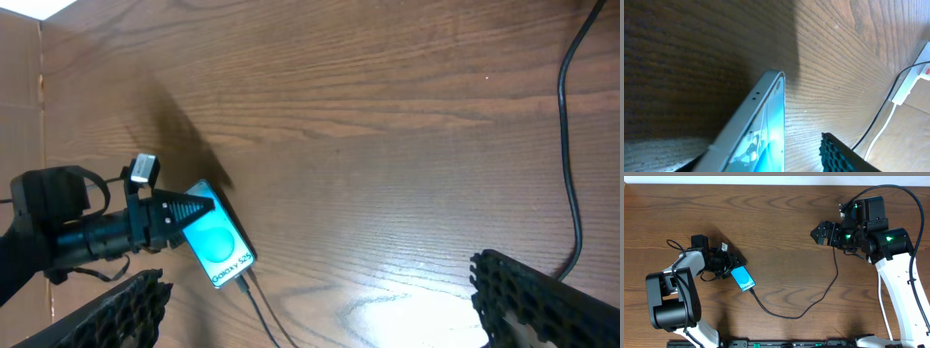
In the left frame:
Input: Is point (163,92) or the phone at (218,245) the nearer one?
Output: It looks like the phone at (218,245) is nearer.
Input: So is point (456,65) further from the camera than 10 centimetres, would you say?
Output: yes
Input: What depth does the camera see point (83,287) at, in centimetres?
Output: About 69.4 centimetres from the camera.
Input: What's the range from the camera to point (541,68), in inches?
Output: Somewhere near 10.9 inches.
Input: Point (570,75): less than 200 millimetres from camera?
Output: no
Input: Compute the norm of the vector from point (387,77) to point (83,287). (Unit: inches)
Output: The distance is about 30.4 inches.
